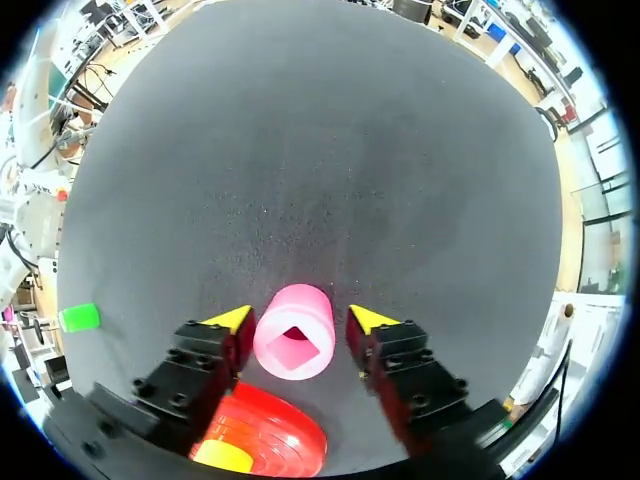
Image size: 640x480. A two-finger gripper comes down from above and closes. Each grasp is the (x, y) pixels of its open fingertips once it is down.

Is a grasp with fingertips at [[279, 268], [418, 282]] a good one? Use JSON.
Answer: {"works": false, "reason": "slips"}

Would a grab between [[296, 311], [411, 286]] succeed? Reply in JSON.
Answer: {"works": false, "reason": "finger_hits_object"}

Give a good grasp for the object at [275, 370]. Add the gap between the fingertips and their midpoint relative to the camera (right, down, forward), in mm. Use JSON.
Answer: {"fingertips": [[251, 307], [351, 332]], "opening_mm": 56, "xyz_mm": [-4, 47, 106]}

